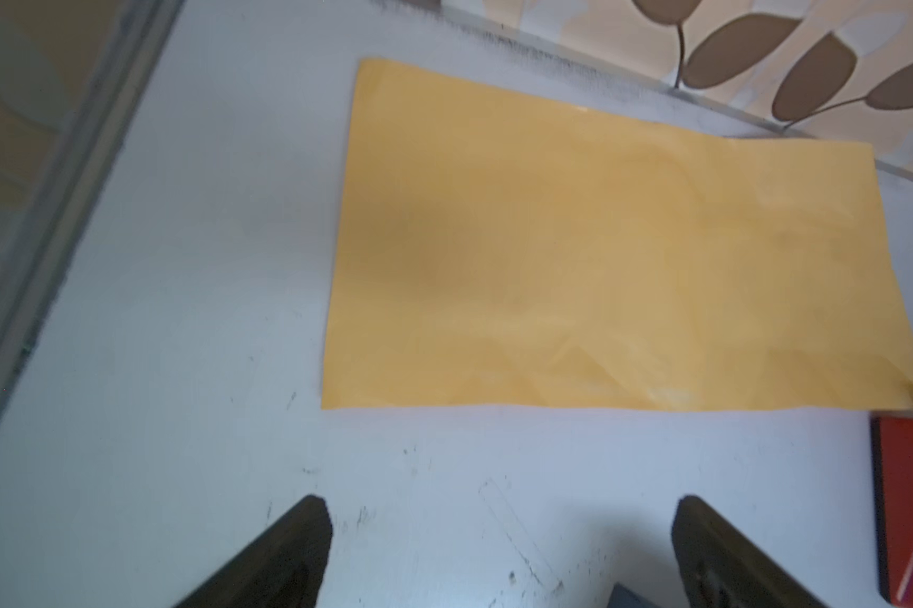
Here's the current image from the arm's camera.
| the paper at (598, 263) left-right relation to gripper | right |
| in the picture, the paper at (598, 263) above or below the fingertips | above |
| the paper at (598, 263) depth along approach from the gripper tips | 0.24 m |
